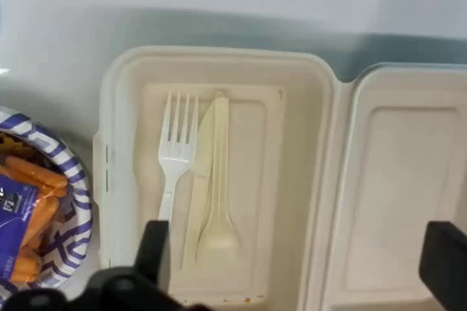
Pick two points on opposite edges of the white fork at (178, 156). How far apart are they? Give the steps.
Real size ≈ 2.7 cm
Opposite edges: (158, 154), (193, 159)
Apparent size = sqrt((193 - 158)^2 + (159 - 154)^2) = 35 px
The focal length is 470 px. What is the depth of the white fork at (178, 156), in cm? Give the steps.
Depth = focal length * real size / apparent size = 470 * 2.7 / 35 = 36.3 cm
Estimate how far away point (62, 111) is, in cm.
33.5
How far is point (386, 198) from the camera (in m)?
0.390
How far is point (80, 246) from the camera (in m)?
0.338
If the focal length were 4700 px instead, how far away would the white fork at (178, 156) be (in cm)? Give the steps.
Depth = focal length * real size / apparent size = 4700 * 2.7 / 35 = 362.6 cm
